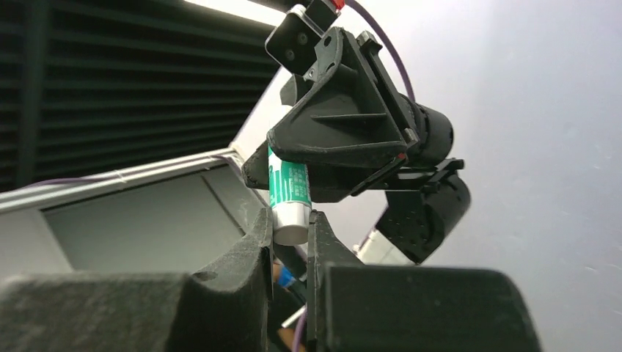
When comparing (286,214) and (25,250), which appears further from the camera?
(25,250)

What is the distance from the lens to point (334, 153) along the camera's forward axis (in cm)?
15.9

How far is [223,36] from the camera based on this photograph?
7.132ft

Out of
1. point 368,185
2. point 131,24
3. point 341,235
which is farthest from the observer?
point 131,24

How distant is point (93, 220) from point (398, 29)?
332.9 centimetres

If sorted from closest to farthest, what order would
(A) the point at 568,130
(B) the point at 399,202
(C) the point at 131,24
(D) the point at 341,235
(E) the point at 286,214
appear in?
(E) the point at 286,214
(B) the point at 399,202
(A) the point at 568,130
(D) the point at 341,235
(C) the point at 131,24

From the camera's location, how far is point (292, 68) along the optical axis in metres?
0.276

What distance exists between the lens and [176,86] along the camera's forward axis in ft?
7.527

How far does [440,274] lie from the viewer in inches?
1.30

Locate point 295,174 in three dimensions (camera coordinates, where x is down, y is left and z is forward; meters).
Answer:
(-0.002, 0.008, 0.151)

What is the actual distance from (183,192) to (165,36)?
1.975m

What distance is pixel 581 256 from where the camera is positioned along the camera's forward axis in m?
0.549

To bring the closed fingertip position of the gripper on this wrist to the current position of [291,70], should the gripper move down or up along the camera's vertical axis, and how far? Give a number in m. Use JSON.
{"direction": "up", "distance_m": 0.112}

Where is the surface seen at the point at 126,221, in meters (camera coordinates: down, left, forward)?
(0.417, 1.813, 3.094)

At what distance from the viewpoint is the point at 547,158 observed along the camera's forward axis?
543mm

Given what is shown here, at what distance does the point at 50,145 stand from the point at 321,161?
2.792 m

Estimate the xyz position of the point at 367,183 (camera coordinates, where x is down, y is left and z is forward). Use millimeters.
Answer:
(3, -37, 212)

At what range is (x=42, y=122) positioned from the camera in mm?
2008

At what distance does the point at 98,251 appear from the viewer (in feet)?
9.314

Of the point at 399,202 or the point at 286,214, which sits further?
the point at 399,202

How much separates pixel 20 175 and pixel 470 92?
2907mm

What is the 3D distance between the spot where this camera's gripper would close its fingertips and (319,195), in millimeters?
56

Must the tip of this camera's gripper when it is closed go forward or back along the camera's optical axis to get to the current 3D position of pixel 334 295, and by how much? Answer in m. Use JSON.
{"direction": "back", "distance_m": 0.108}

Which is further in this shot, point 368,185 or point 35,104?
point 35,104

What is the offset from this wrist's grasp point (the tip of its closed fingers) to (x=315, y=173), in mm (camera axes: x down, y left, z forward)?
(-21, -10, 46)

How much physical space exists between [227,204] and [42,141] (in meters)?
1.814

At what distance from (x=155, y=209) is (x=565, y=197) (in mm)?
3446
